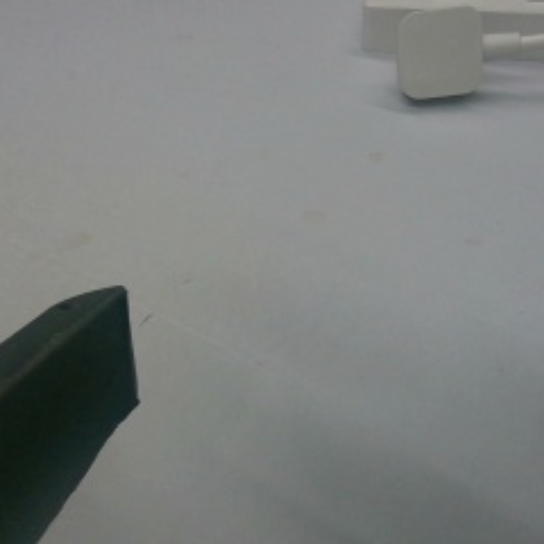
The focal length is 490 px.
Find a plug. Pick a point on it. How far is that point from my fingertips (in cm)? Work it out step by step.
Where the fingertips would meet: pixel (361, 309), depth: about 11.2 cm
Plug: pixel (438, 53), depth: about 21.4 cm
Forward = object depth - fingertip depth = 21.4 - 11.2 = 10.2 cm
Right of the fingertips: about 4.2 cm
Down from the fingertips: about -10.4 cm
Distance = sqrt(forward^2 + right^2 + down^2) = sqrt(10.2^2 + 4.2^2 + (-10.4)^2) = 15.2 cm
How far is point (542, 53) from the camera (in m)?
0.241
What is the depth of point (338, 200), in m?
0.193
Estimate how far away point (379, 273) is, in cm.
16.9
